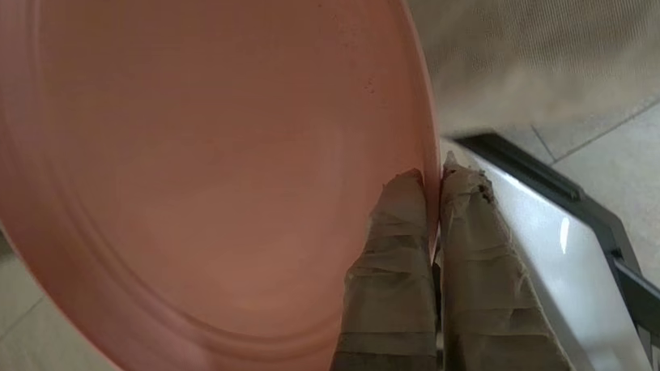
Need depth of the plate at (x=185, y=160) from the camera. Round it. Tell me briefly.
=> Looks like 20 centimetres.
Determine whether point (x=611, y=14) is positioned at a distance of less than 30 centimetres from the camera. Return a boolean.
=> true
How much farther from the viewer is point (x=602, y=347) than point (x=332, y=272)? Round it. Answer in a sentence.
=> Point (x=602, y=347) is farther by 25 centimetres.
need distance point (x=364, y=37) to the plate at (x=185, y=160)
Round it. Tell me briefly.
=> ~9 centimetres
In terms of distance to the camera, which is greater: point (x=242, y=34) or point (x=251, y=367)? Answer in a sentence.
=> It's point (x=251, y=367).
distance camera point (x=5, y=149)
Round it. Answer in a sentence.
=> That's 21 centimetres.
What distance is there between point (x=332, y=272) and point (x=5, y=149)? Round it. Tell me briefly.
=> roughly 13 centimetres
